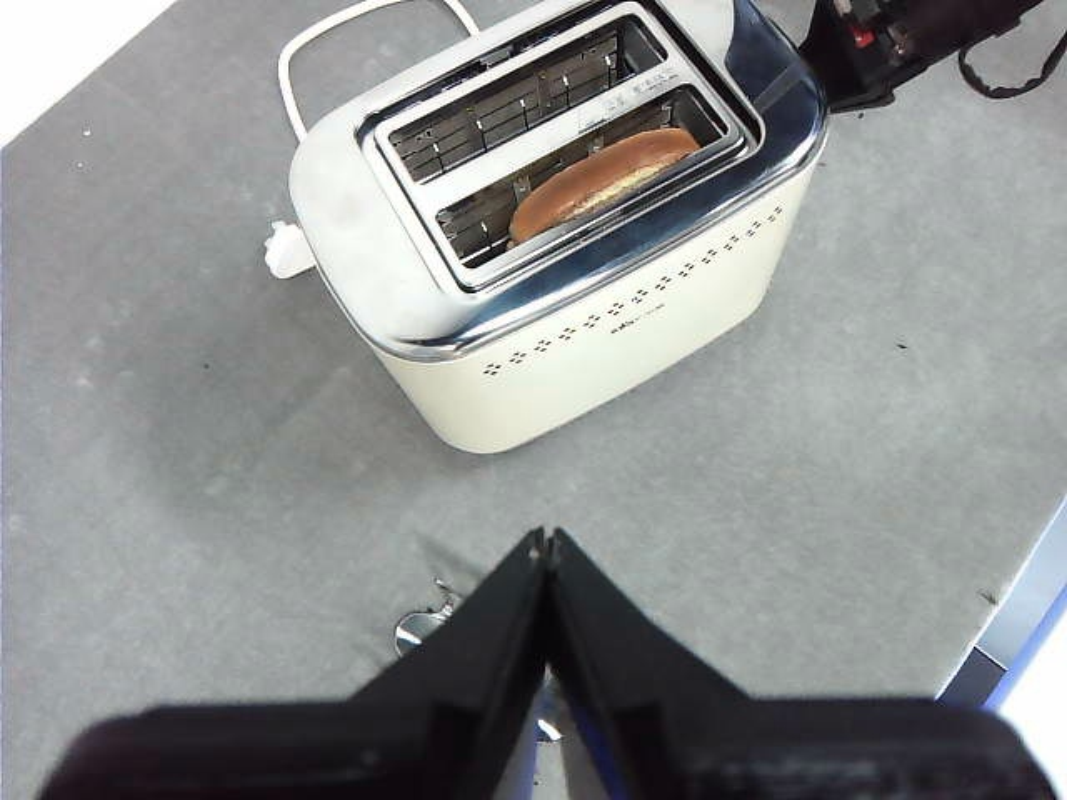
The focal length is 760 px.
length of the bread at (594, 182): 9.5 centimeters.
